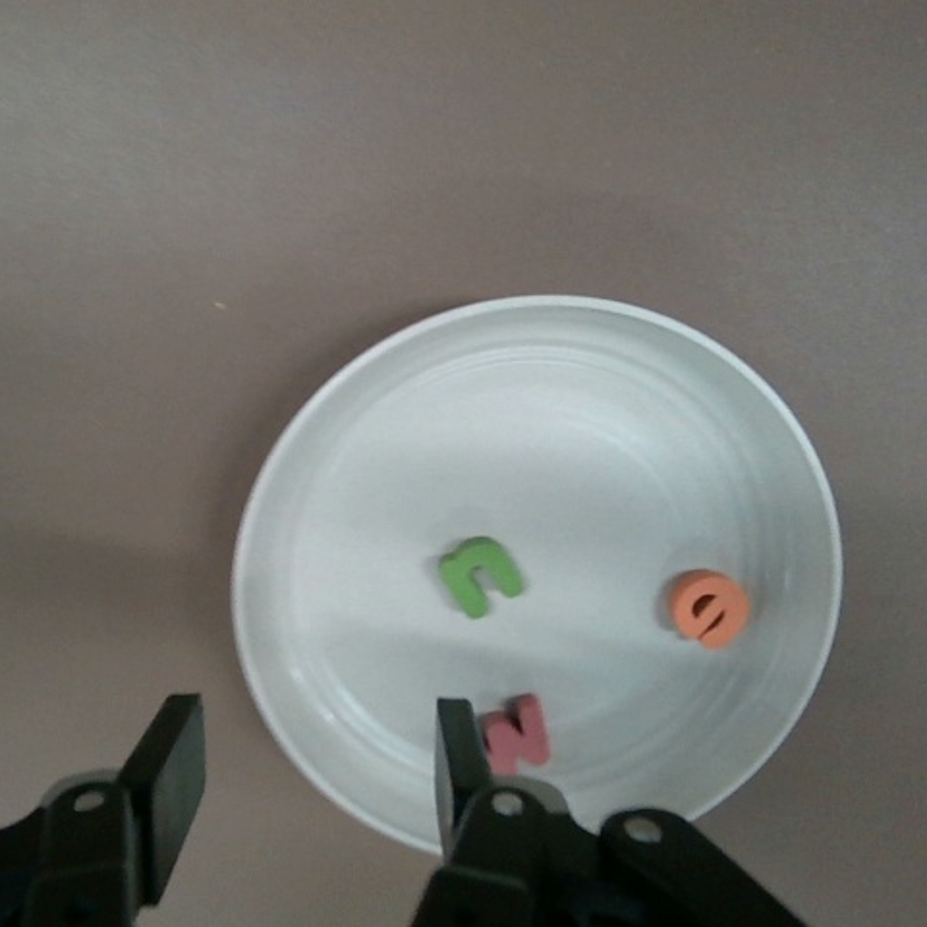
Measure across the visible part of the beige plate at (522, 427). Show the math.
True size ≈ 19.7 cm
Edges: (232, 607), (839, 526)
Size in pixels = sqrt((839 - 232)^2 + (607 - 526)^2) = 612 px
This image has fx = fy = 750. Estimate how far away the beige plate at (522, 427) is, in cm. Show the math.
Distance = focal length * true size / size in pixels = 750 * 19.7 / 612 = 24.1 cm
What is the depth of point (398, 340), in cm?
22.6
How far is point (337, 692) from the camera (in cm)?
27.1
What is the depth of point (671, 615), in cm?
26.4
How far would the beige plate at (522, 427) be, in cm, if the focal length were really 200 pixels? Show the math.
Distance = focal length * true size / size in pixels = 200 * 19.7 / 612 = 6.4 cm
